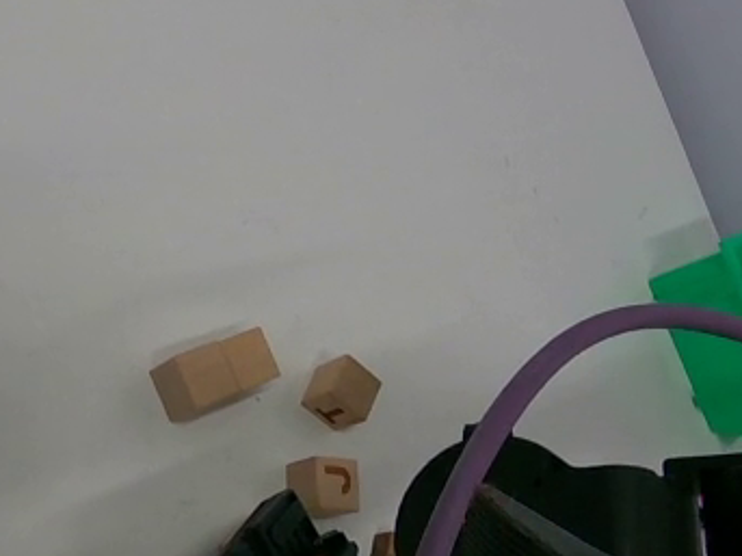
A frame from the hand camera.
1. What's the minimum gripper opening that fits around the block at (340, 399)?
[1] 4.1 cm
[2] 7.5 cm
1
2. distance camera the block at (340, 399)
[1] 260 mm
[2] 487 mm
2
